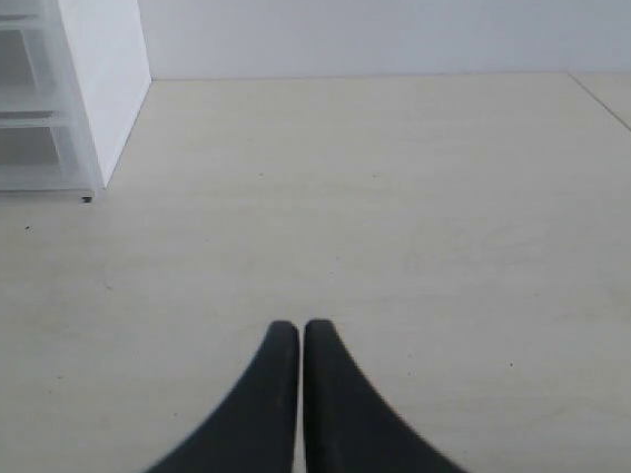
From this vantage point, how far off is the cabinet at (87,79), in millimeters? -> Around 426 mm.
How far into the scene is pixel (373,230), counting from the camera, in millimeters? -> 429 mm or so.
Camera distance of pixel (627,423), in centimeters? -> Around 30.3 cm.
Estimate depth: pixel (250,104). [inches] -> Pixel (250,104) sits about 23.7 in away.
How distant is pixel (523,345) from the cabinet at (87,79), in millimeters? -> Somewhere around 370 mm.
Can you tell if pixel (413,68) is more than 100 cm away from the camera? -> no
